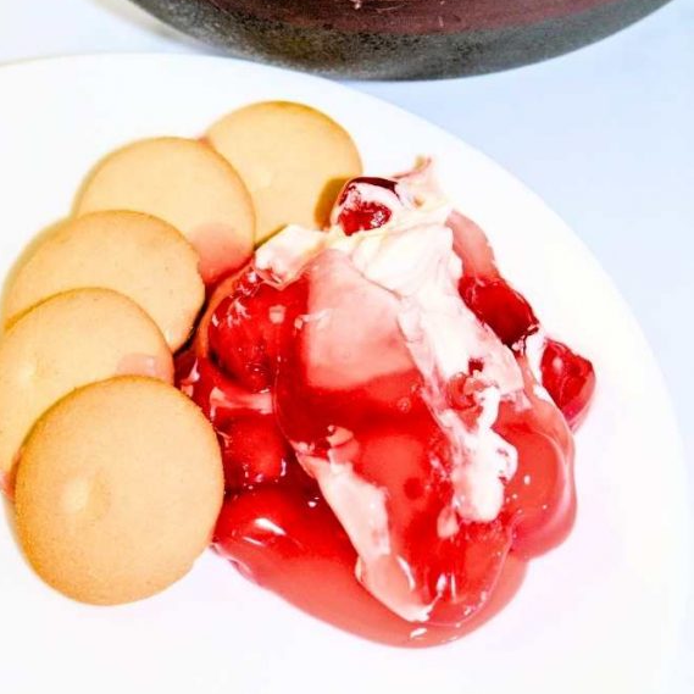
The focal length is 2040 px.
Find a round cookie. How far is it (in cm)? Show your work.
Location: (117, 492)
Edge pixels: (72, 597), (162, 384)
Apparent size = sqrt((162 - 72)^2 + (597 - 384)^2) = 231 px
Actual size ≈ 4.0 cm
Distance = focal length * actual size / apparent size = 2040 * 4.0 / 231 = 35.3 cm
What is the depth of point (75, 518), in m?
0.353
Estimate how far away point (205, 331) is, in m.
0.382
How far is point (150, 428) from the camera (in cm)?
35.7
